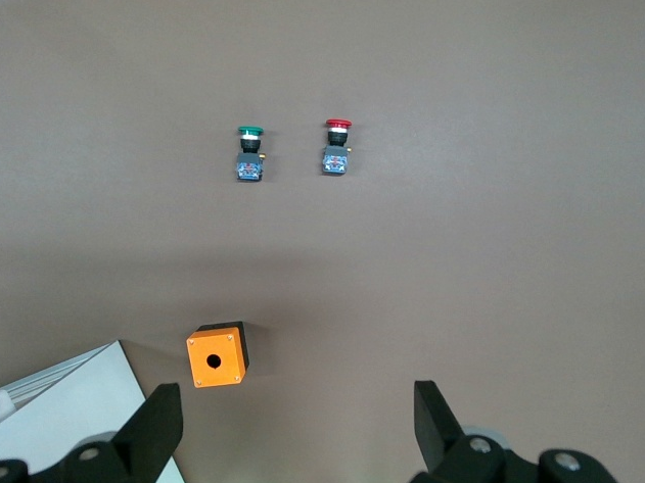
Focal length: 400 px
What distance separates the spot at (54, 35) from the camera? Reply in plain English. I'd estimate 23.6 in.
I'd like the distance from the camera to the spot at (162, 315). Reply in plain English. I'd say 25.6 in.
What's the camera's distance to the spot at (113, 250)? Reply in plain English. Roughly 25.2 in from the viewpoint.
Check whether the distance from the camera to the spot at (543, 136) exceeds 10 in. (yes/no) yes
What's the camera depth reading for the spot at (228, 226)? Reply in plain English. 24.8 in, roughly.
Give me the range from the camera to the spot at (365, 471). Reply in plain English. Looks like 26.6 in.
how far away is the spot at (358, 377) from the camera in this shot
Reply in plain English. Close to 25.7 in.
